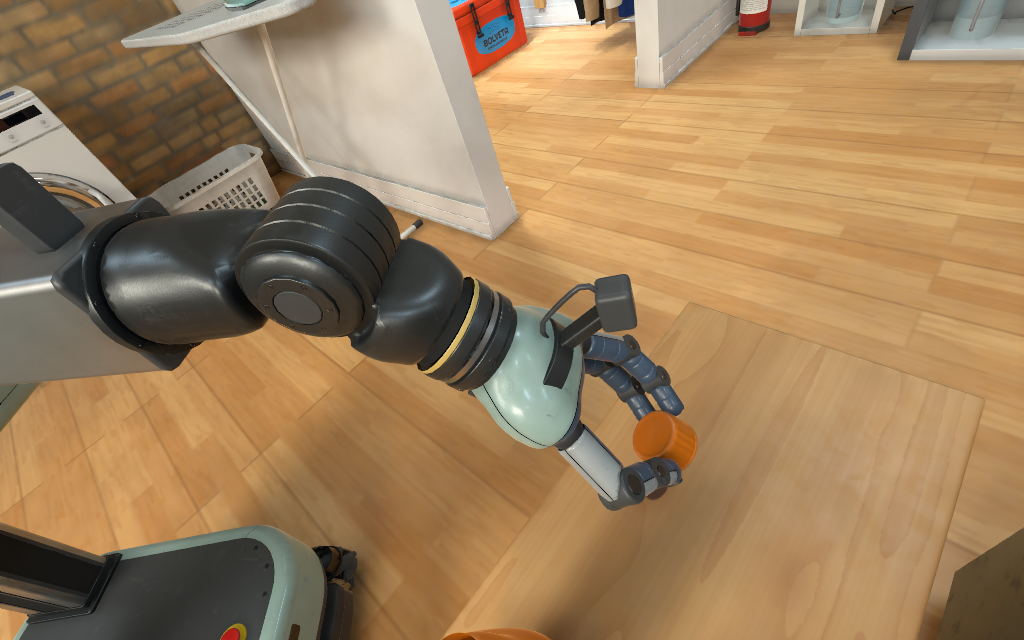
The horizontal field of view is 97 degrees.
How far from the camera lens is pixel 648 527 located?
1.619 ft

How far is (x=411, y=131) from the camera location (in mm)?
1616

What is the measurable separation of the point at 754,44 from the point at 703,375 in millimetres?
2442

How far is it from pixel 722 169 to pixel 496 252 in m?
0.88

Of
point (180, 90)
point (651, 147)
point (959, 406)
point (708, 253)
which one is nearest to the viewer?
point (959, 406)

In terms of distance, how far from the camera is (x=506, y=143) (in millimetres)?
2260

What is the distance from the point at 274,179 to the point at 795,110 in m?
2.75

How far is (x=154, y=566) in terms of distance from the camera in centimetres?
84.2

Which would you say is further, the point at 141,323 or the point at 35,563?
the point at 35,563

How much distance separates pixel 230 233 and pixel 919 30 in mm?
2548

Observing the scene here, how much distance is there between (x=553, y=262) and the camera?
1.54 m

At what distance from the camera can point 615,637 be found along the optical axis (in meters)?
0.44

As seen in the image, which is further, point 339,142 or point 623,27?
point 623,27

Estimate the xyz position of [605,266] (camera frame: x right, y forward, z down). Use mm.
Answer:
(303, 1462, -173)

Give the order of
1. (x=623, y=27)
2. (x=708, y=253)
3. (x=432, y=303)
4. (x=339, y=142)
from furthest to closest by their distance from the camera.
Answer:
(x=623, y=27) → (x=339, y=142) → (x=708, y=253) → (x=432, y=303)

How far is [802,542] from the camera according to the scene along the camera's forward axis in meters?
0.45

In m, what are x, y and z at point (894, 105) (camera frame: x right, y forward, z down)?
(1.390, 1.643, -0.780)

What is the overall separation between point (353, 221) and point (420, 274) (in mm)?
39

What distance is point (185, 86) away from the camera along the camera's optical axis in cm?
234.2

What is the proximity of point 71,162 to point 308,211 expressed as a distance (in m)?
2.23

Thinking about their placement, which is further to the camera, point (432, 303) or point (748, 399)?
point (748, 399)

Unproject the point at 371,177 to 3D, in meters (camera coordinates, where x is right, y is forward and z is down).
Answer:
(-0.641, 2.063, -0.650)

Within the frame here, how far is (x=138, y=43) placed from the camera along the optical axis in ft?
4.94
